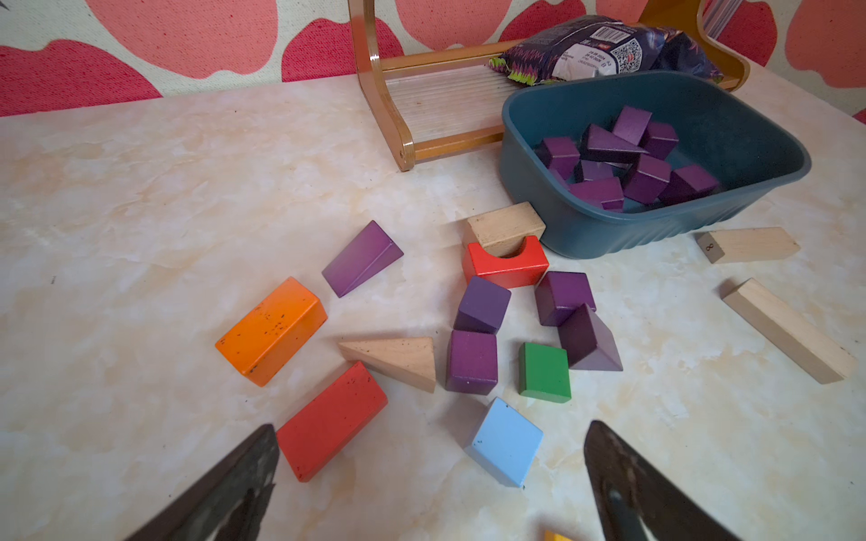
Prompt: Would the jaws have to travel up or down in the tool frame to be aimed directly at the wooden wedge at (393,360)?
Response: down

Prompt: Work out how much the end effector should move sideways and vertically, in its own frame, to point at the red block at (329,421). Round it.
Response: left by 6 cm, down by 7 cm

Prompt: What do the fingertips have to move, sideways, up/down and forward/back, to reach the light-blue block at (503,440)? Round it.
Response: right by 4 cm, down by 6 cm, forward by 4 cm

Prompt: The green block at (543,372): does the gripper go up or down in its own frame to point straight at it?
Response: down

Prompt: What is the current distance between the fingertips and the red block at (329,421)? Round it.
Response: around 11 cm

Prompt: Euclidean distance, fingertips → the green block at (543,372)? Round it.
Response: around 13 cm

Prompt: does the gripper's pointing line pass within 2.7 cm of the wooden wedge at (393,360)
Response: no

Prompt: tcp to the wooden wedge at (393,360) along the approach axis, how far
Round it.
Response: around 8 cm

